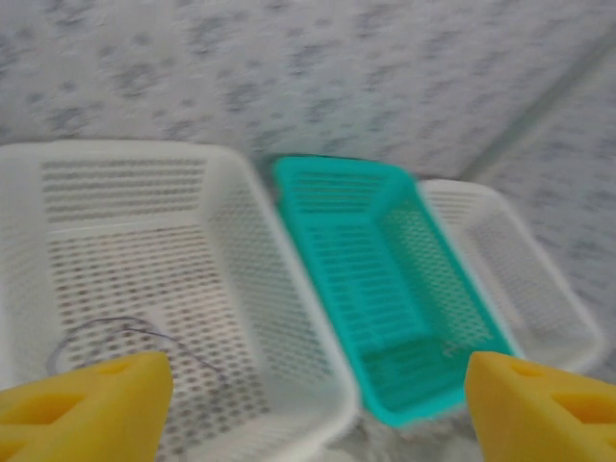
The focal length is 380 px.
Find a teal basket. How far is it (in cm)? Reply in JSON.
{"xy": [409, 315], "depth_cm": 59.1}
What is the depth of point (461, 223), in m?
0.79
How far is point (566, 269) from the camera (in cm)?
67.5
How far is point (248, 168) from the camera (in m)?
0.47
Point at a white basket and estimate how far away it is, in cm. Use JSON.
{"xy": [164, 233], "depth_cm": 47.8}
